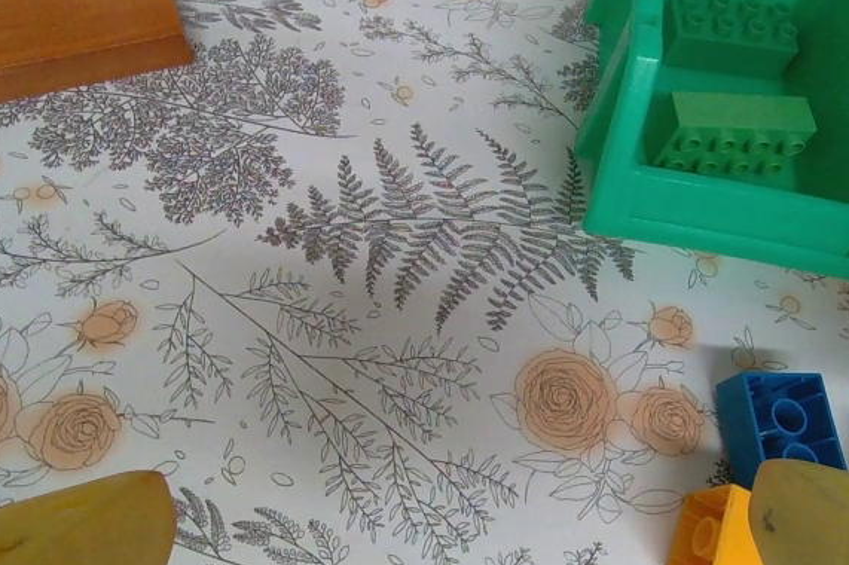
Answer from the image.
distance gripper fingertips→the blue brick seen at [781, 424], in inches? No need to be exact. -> 7 in.
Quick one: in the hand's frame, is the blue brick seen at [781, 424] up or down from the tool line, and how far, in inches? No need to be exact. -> Down 3 in.
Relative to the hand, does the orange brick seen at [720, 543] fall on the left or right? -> Right.
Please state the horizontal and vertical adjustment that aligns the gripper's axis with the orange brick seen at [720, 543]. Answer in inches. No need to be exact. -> Right 3 in; down 3 in.
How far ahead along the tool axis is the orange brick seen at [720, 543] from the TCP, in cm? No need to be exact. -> 5 cm.
